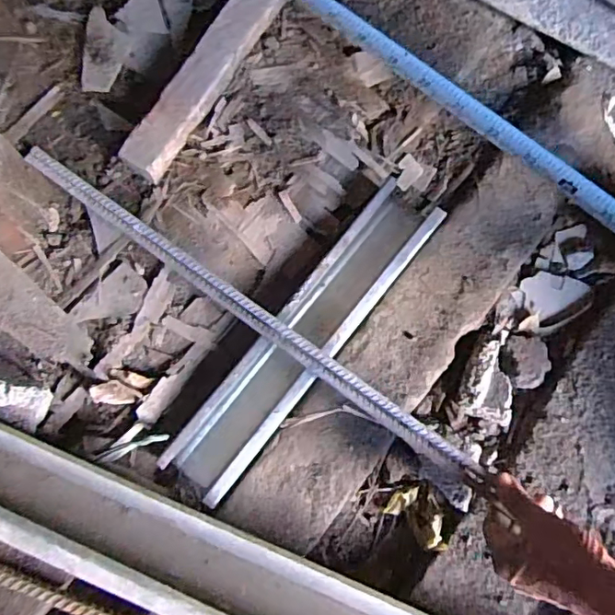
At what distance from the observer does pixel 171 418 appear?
58.6 centimetres

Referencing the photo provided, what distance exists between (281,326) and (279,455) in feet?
0.446

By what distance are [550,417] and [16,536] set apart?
53.5 cm

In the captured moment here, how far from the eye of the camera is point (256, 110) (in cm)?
65.3

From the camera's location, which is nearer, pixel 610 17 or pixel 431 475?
pixel 431 475

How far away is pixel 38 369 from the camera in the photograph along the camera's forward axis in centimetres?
60.2

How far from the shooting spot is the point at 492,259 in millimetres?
631

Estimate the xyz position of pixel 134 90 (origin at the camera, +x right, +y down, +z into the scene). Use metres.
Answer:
(-0.204, -0.256, 0.653)

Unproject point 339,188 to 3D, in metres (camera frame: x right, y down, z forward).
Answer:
(0.036, -0.136, 0.629)

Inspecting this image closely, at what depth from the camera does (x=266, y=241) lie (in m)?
0.625

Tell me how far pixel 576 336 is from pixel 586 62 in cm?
32.9

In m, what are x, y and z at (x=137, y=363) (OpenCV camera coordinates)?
(-0.184, 0.060, 0.600)

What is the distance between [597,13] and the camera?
0.660 m

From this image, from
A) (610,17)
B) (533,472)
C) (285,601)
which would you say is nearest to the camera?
(285,601)

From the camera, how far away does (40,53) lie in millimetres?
651

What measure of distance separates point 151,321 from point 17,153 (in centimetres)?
25.2

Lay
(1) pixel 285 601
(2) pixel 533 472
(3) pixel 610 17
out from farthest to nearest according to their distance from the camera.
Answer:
1. (3) pixel 610 17
2. (2) pixel 533 472
3. (1) pixel 285 601

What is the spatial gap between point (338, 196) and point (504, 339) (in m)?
0.251

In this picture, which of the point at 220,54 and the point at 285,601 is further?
the point at 220,54

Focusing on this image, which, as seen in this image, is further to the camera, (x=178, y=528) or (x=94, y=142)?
(x=94, y=142)

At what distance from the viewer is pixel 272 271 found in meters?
0.621

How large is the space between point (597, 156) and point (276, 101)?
38.4 cm

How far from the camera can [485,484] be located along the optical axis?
0.543m
